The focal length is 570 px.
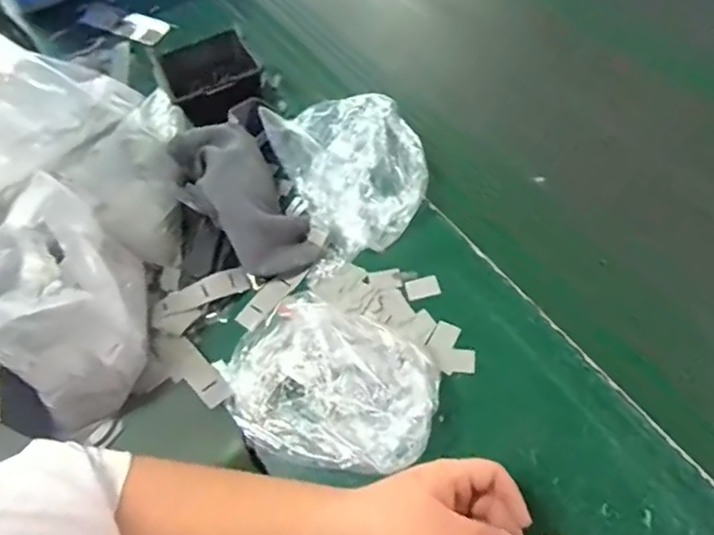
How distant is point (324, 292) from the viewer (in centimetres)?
57.8

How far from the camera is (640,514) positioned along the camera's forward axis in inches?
17.28

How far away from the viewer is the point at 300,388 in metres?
0.532

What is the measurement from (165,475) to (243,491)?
6.2 cm

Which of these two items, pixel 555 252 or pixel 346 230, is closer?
pixel 346 230

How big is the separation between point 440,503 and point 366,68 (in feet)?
3.211

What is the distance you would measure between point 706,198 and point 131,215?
1100 millimetres

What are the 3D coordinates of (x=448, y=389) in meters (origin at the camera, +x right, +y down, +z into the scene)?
(0.083, 0.110, 0.514)

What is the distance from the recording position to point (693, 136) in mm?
1146

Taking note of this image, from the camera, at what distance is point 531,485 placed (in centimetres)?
46.2

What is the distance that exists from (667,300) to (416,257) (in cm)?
87.7

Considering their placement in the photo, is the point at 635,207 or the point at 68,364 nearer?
the point at 68,364

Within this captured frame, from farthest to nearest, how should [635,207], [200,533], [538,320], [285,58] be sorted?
[635,207] > [285,58] > [538,320] > [200,533]

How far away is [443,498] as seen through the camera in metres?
0.403

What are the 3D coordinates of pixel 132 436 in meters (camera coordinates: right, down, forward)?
(-0.199, 0.150, 0.517)

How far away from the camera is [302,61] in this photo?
3.312 feet

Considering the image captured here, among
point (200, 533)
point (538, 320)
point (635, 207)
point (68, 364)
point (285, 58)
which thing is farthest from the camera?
point (635, 207)

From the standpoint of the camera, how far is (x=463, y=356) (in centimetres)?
53.1

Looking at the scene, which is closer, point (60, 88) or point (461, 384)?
point (461, 384)

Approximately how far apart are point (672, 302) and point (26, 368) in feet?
3.937

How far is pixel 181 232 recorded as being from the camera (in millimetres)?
617

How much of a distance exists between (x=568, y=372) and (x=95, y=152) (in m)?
0.512

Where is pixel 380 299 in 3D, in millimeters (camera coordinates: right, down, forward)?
(23, 32, 569)
